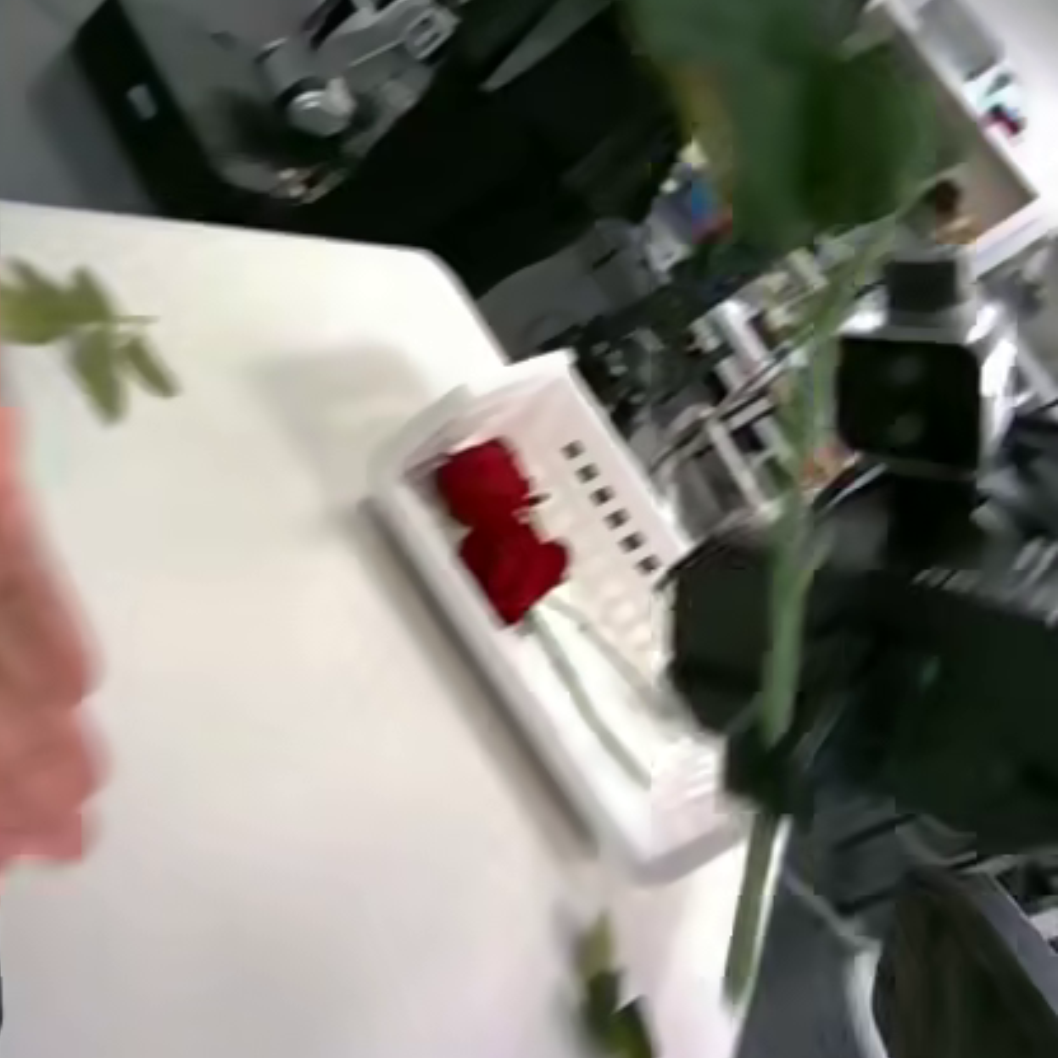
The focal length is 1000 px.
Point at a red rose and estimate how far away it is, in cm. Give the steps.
Location: (512, 568)
Edge pixels: (478, 529), (543, 594)
Size in the image = √((543 - 478)² + (594 - 529)²) = 92 px
Physical size ≈ 6.8 cm
Depth = focal length · physical size / size in the image = 1000 · 6.8 / 92 = 73.9 cm
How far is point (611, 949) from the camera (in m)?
0.641
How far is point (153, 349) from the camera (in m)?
0.650
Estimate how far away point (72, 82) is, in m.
2.292
